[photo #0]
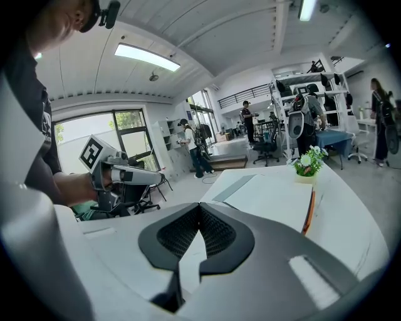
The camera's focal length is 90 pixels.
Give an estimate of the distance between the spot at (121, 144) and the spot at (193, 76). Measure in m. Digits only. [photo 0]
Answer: 2.87
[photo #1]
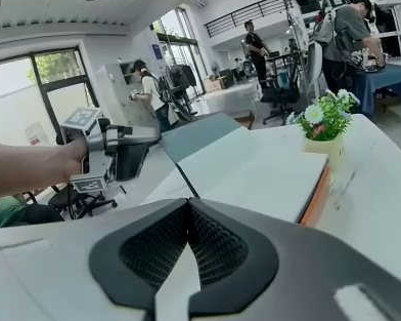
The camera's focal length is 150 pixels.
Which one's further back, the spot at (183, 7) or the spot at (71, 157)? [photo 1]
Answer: spot at (183, 7)
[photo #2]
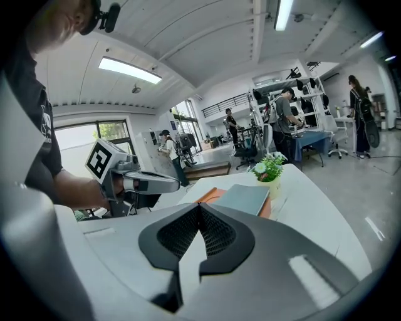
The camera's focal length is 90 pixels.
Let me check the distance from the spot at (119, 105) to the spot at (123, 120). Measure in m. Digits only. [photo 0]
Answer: 0.44
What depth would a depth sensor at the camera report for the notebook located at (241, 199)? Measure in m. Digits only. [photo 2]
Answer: 0.29
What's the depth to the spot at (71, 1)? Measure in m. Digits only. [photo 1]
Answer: 1.04
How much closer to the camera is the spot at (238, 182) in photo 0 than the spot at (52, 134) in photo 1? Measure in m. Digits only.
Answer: 1.51
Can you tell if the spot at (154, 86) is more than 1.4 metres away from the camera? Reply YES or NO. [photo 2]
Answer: YES
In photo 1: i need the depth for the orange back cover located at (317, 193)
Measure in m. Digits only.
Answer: 0.21
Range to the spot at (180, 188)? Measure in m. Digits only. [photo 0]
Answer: 2.28
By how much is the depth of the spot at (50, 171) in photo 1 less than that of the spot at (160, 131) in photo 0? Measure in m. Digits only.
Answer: 2.30
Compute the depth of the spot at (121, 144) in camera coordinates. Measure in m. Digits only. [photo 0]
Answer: 2.13
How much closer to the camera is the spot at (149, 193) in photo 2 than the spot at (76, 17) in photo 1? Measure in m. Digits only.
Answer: 1.28
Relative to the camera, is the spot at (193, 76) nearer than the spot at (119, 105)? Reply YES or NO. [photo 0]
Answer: NO
